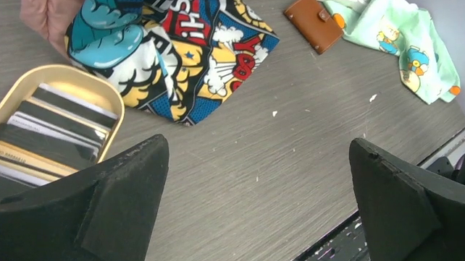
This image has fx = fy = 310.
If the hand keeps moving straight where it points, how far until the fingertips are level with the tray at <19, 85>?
Roughly 12.3 centimeters ahead of the tips.
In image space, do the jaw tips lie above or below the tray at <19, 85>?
The jaw tips appear below the tray at <19, 85> in the frame.
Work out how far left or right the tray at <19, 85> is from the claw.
23.1 centimeters to the left, roughly.
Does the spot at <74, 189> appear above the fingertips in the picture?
No.
